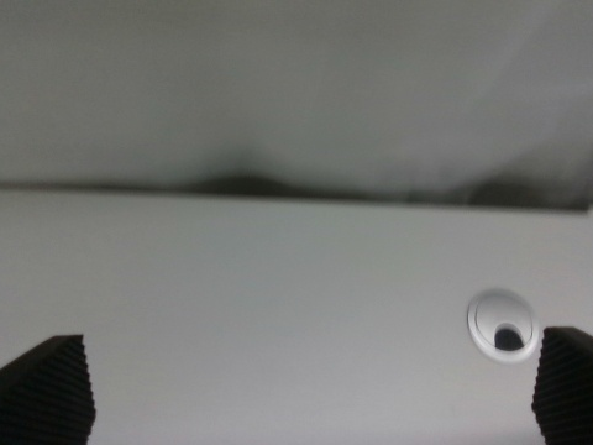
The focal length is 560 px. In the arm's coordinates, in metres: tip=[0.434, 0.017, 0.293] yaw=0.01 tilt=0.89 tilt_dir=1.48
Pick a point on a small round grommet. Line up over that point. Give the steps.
Small round grommet: pixel (503, 324)
Where the gripper would land: below the image
Error right in the image ≈ 0.191 m
Error up in the image ≈ 0.124 m
Image right, in the arm's axes = (cos(yaw), sin(yaw)) = (cos(0.01), sin(0.01)) = (1.000, 0.010)
Image up, in the arm's axes = (-sin(yaw), cos(yaw)) = (-0.010, 1.000)
Move = error right * image right + error up * image up = 0.191 * (1.000, 0.010) + 0.124 * (-0.010, 1.000) = (0.190, 0.126) m
Target = tip + move = (0.434, 0.017) + (0.190, 0.126) = (0.624, 0.143) m
Length of the move = sqrt(0.190^2 + 0.126^2) = 0.228 m
Already lined up (within 0.02 m)? 0.228 >= 0.02, so no
